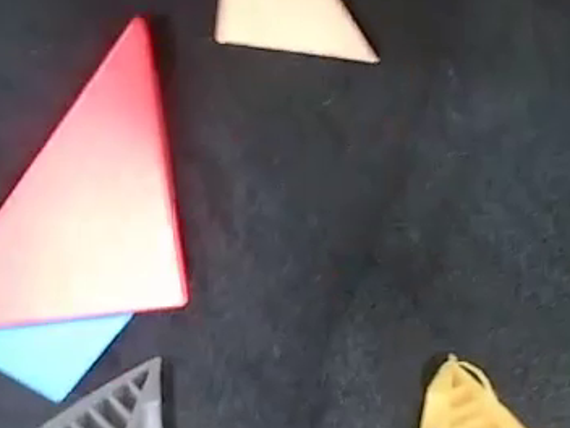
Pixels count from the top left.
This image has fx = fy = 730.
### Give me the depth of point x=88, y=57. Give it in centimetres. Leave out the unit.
16.9

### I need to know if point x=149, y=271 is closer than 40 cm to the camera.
Yes.

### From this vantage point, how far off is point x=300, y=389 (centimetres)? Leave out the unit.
20.7

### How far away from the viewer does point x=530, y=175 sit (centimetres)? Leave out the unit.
18.9

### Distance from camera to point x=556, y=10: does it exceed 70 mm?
Yes.

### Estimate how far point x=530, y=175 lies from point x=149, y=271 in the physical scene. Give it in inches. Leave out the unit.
3.8

